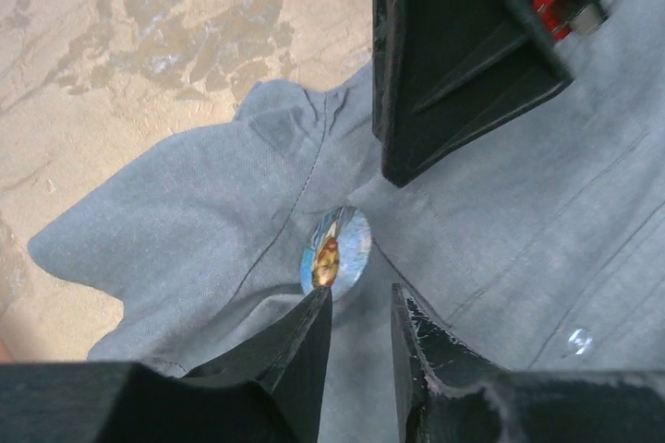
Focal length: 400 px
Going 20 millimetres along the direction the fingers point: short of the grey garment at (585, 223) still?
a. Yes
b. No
a
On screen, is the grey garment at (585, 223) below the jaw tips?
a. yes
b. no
b
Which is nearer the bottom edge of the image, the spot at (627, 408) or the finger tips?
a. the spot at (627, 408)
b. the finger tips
a
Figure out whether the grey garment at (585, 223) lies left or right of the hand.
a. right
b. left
a
